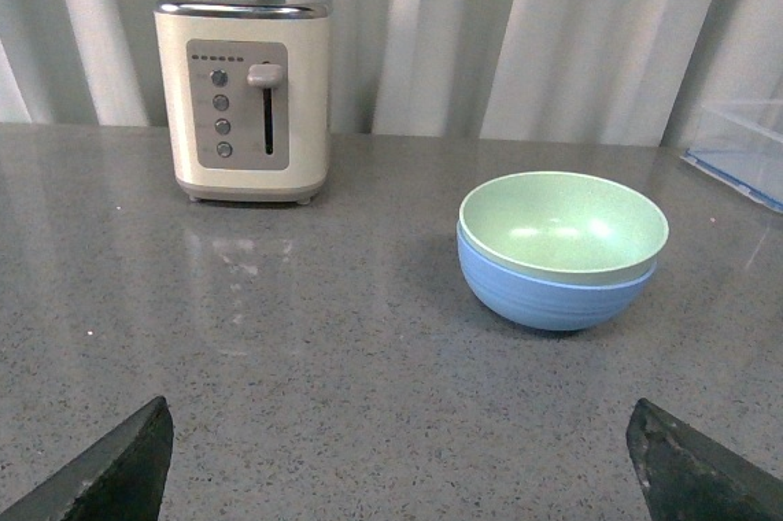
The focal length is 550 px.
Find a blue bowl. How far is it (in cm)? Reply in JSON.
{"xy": [534, 302], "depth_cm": 35.0}
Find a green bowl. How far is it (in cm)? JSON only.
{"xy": [561, 226], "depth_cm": 43.8}
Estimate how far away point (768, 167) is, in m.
0.62
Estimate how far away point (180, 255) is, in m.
0.46
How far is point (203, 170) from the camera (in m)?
0.51
